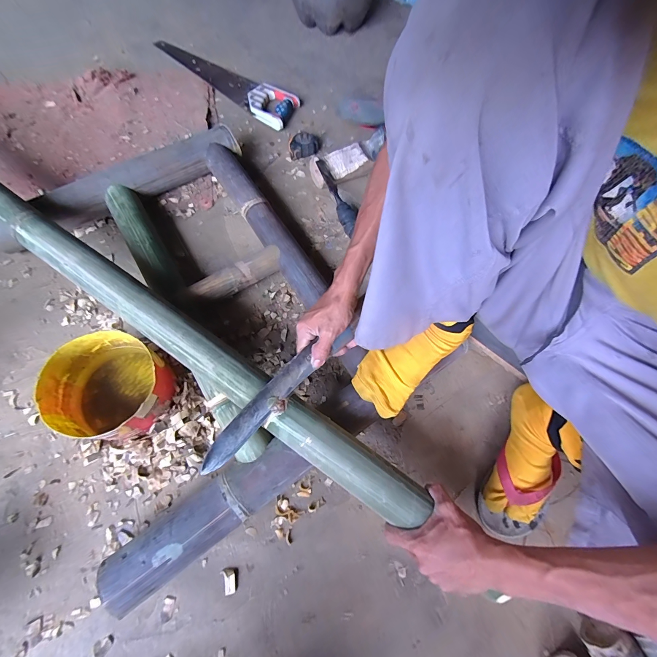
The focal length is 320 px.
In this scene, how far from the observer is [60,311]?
1.915ft

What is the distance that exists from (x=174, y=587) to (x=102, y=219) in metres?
0.666

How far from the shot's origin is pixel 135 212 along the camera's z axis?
23.82 inches

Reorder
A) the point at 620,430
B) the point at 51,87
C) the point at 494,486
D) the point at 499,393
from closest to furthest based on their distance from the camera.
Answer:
the point at 620,430 < the point at 494,486 < the point at 499,393 < the point at 51,87

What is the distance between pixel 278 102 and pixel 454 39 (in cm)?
80.7

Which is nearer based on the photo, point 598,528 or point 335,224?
point 598,528

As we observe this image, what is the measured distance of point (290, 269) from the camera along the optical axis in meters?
0.571

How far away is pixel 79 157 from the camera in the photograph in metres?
0.712

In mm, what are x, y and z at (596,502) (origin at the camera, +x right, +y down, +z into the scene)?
(326, 211, 388)

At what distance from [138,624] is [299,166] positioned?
0.844 metres

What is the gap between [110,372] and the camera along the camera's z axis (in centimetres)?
53.2

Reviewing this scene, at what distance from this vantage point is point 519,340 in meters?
0.399

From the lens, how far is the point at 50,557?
1.434 ft

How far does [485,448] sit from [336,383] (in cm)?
27.2

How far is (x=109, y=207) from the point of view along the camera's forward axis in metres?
0.618

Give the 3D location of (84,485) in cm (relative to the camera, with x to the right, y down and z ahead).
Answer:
(-36.3, 23.3, 47.4)

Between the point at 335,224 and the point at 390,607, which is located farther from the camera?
the point at 335,224

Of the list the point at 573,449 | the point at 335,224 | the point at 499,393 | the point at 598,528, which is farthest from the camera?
the point at 335,224

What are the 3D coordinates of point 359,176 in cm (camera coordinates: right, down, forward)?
(7.0, -34.1, 71.5)

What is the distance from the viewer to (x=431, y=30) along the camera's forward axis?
0.139 meters

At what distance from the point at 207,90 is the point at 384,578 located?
1084 mm

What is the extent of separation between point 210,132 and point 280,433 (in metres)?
0.618

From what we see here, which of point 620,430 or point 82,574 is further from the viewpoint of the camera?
point 82,574
